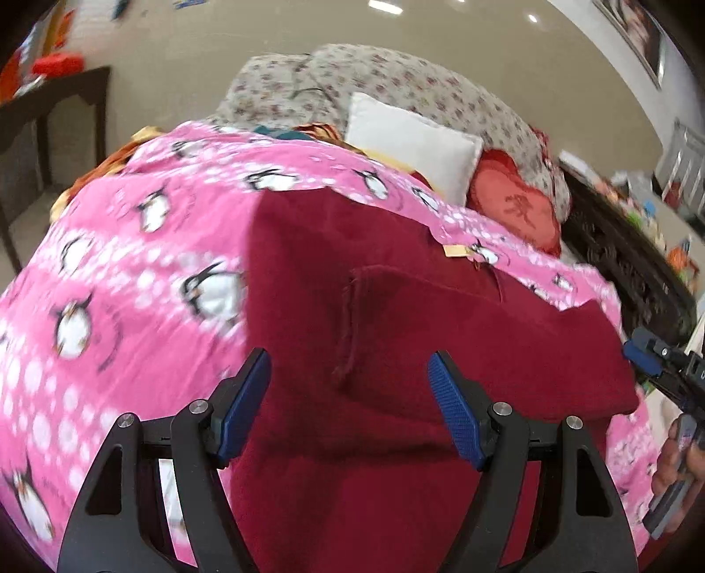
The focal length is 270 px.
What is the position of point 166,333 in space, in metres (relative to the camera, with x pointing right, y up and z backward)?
(-0.120, -0.030, -0.149)

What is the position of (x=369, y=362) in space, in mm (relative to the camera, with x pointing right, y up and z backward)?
(12, -44, -154)

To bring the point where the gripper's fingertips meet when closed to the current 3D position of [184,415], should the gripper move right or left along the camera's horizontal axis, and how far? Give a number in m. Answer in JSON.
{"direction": "left", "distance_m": 0.050}

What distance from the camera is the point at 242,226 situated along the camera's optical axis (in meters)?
0.19

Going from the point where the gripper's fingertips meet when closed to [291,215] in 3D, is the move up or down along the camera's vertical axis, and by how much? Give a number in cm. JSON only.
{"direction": "up", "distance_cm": 8.5}

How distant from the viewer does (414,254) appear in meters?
0.22

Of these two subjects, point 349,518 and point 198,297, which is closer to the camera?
point 349,518

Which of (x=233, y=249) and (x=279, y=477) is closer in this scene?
(x=279, y=477)

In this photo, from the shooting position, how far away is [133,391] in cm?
11.5

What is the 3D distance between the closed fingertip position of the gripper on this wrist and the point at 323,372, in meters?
0.02

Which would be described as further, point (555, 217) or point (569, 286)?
point (555, 217)

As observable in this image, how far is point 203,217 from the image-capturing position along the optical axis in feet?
0.62

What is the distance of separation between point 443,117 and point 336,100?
329 millimetres

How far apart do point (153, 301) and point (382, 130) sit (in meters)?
0.67

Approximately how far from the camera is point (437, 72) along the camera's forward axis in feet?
2.05

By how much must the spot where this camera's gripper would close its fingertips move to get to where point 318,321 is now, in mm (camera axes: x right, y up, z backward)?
(-17, 15, -26)

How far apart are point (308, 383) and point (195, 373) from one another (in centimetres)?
7.3

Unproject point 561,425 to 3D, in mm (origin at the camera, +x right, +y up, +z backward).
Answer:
(70, -45, -60)

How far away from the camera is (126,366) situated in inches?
4.76

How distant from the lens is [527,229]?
0.68 metres

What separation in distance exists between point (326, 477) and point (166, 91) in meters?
1.46

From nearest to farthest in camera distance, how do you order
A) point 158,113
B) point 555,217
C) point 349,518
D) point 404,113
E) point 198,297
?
point 349,518 < point 198,297 < point 404,113 < point 555,217 < point 158,113

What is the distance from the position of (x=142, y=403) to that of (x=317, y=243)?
6.03 inches

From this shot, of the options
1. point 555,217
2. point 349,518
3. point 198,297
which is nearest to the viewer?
point 349,518

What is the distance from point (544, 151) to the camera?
0.78 meters

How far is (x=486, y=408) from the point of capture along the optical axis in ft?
0.24

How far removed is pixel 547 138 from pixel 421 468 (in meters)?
1.26
